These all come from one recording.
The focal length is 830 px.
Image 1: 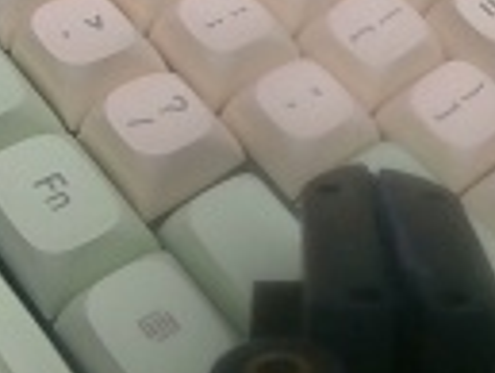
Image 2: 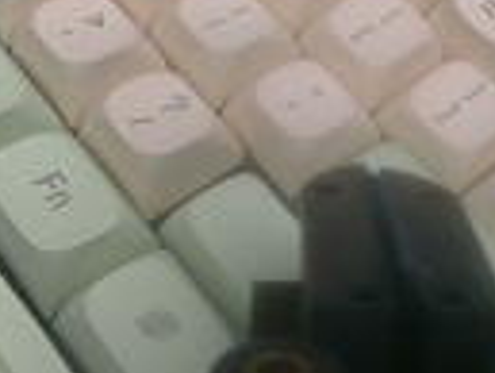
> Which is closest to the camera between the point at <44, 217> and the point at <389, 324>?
point at <389, 324>
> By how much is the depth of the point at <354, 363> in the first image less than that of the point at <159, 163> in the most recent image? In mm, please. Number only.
38
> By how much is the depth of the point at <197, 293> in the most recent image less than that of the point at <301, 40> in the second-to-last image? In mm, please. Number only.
28
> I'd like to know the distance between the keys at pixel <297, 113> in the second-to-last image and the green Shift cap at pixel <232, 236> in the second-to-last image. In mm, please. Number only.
23
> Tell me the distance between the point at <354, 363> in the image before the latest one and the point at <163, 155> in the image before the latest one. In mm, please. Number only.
49
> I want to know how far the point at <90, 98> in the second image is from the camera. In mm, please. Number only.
120
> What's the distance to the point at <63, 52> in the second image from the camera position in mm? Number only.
121
